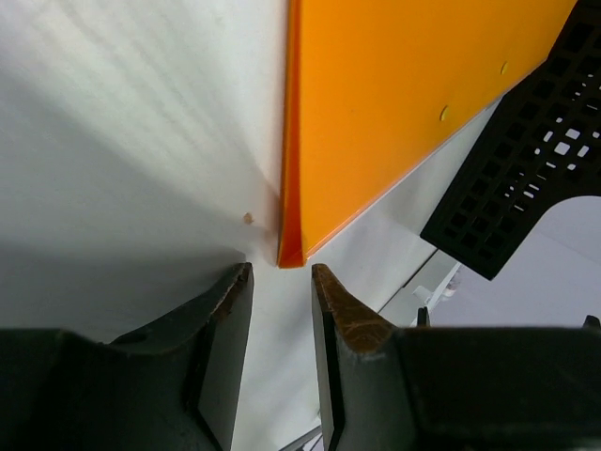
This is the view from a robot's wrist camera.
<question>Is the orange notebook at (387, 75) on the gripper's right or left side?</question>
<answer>Right</answer>
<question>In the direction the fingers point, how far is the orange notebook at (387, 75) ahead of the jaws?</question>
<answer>About 5.9 cm</answer>
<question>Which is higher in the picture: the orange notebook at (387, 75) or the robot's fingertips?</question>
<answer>The orange notebook at (387, 75)</answer>
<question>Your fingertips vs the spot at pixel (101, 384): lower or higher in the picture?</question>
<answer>Higher</answer>
